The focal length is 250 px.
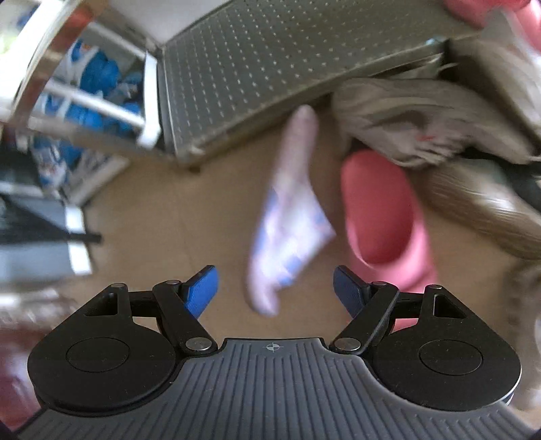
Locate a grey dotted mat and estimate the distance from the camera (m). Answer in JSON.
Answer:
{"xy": [271, 68], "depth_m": 0.303}

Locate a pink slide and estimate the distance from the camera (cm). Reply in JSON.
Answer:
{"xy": [382, 210], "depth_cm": 24.9}

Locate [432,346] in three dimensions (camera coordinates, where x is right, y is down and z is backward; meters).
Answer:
(0.042, 0.037, -0.051)

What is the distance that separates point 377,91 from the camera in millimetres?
213

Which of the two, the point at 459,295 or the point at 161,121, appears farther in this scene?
the point at 161,121

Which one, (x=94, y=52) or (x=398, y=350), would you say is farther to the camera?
(x=94, y=52)

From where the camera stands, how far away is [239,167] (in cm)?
36.5

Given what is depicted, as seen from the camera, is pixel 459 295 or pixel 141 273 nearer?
pixel 459 295

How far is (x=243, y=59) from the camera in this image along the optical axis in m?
0.320

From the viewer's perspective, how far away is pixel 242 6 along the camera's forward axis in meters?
0.335

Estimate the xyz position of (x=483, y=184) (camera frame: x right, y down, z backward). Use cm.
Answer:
(20.2, -2.6, -18.5)

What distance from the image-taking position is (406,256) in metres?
0.209

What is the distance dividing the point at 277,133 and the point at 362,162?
0.445ft

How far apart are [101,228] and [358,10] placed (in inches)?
26.63

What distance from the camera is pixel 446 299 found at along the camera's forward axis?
0.075m

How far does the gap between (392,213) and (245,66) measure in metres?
0.278

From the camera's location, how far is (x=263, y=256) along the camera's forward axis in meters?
0.233

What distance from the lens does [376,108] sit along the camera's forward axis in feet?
0.714

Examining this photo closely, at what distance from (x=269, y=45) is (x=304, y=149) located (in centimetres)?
18.4
